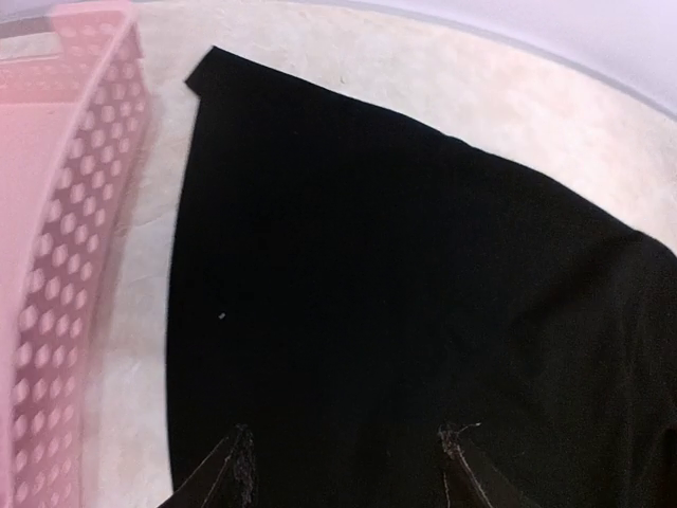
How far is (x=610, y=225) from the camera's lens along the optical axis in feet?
0.85

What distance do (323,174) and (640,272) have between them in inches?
11.13

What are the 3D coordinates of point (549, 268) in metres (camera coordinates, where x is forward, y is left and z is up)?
(0.235, -0.148, -0.009)

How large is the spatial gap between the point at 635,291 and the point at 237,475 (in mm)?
324

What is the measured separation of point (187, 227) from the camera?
201 millimetres

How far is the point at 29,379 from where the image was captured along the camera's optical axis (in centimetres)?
10.6

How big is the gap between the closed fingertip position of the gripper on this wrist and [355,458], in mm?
105

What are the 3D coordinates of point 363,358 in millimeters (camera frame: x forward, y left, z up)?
(197, -13, -56)

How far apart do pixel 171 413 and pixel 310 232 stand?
0.415 feet

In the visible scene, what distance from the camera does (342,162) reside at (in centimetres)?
22.8

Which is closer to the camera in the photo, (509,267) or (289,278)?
(289,278)

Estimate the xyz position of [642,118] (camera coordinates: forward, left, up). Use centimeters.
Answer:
(33.0, -37.2, 16.8)

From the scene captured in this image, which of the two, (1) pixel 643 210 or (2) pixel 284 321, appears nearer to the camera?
(2) pixel 284 321

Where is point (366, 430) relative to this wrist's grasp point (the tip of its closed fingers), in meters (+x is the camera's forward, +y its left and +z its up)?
(0.092, -0.013, -0.043)

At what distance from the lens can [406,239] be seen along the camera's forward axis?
221 millimetres

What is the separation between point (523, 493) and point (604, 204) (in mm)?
241

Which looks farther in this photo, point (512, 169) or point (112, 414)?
point (512, 169)

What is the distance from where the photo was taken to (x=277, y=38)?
0.25 metres

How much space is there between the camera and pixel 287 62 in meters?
0.24

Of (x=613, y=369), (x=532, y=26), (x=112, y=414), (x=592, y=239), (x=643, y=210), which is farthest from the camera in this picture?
(x=532, y=26)

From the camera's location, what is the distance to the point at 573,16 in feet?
0.93

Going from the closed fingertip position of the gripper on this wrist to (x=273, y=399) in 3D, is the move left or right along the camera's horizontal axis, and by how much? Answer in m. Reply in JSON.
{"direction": "left", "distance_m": 0.036}

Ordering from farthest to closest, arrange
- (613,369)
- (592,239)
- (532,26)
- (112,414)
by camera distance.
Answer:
(532,26), (592,239), (613,369), (112,414)

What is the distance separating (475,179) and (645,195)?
222 millimetres

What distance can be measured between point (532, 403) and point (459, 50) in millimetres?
286

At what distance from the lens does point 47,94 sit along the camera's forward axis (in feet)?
0.63

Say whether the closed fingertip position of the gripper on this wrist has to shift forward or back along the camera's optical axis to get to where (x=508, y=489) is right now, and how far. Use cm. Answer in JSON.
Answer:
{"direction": "back", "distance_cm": 3.6}
